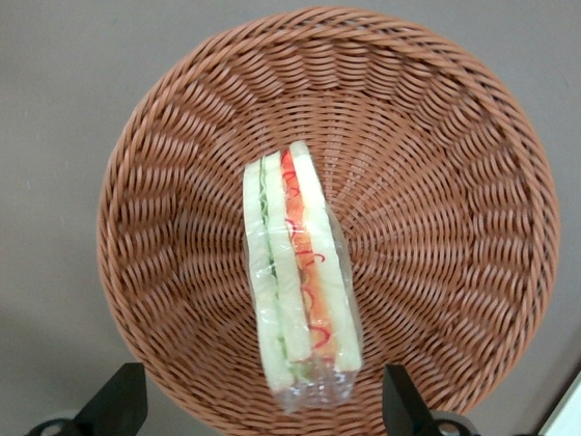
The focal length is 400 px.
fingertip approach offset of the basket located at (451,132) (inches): 4.6
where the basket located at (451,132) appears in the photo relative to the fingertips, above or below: above
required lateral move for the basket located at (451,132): right
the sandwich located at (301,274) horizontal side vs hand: right
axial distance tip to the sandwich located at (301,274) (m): 0.056
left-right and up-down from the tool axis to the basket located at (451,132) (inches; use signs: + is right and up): 4.5, 4.2
